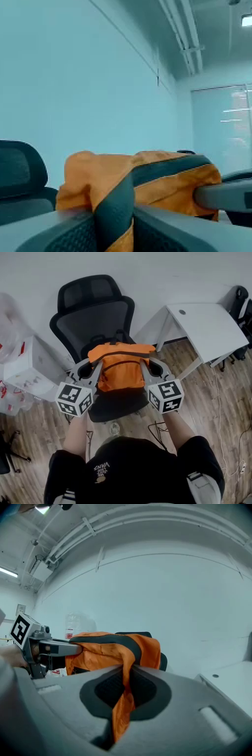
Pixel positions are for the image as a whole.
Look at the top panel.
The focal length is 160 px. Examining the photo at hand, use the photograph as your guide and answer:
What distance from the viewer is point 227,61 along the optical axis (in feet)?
10.022

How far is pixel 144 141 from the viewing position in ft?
5.389

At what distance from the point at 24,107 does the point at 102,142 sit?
1.804 ft

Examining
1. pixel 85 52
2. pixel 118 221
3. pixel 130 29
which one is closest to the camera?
pixel 118 221

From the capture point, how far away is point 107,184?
0.092m

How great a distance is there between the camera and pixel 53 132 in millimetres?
700

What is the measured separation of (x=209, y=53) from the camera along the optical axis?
321.3 cm

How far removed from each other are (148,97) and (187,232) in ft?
5.977

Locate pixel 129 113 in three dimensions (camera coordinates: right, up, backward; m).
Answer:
(0.034, 0.108, -1.407)

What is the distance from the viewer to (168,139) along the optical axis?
2.521 metres

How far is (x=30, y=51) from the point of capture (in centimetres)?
60.1

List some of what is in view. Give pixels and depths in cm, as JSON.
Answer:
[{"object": "dark strap", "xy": [118, 231], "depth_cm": 8.5}]

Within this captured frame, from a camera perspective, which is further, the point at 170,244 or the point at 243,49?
the point at 243,49

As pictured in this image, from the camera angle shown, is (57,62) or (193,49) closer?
(57,62)

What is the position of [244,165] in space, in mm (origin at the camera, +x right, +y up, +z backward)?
(2311, -757, -2806)

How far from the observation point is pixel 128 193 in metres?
0.095

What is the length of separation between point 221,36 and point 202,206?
160.11 inches

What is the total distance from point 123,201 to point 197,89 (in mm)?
3637
